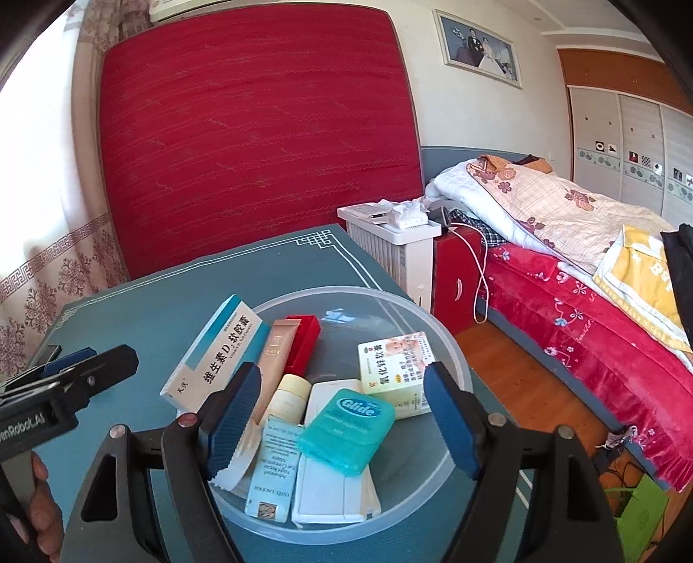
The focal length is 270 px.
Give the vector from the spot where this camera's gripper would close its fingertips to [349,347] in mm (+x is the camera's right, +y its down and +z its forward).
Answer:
(7, 12, 115)

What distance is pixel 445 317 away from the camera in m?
1.141

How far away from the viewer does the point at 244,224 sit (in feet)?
3.871

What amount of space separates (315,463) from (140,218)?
134.8cm

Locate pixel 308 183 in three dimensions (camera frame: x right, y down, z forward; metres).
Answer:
(-0.160, -0.553, 1.228)

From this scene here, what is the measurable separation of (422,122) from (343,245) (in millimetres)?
1640

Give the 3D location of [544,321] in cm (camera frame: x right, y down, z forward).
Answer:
(87.2, 10.7, 89.7)

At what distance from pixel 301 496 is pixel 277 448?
32 mm

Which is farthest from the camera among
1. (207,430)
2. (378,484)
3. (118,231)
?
(118,231)

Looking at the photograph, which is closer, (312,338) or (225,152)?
(312,338)

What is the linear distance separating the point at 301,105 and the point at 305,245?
1.016 m

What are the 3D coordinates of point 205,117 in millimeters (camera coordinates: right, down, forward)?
(-626, -828, 914)

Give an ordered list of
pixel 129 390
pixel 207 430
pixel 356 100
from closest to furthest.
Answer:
1. pixel 207 430
2. pixel 129 390
3. pixel 356 100

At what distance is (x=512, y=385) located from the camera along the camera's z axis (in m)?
0.925

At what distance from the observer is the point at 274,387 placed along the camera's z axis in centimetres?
19.2

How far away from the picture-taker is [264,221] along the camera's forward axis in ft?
3.980

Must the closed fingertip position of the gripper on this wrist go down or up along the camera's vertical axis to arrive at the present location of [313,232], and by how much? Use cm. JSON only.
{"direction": "up", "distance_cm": 17.0}

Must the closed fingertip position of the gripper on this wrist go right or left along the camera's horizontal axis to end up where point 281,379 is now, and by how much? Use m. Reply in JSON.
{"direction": "left", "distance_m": 0.046}

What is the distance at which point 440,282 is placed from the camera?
1.027m

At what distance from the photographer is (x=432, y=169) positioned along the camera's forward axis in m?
1.569

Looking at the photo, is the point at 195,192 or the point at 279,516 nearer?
the point at 279,516

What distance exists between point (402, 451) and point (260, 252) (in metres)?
0.440

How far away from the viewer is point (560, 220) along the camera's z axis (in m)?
0.892

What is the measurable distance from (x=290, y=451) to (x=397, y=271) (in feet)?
2.885

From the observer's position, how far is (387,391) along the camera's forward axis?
0.507 feet

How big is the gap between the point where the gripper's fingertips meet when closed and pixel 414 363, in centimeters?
6.0
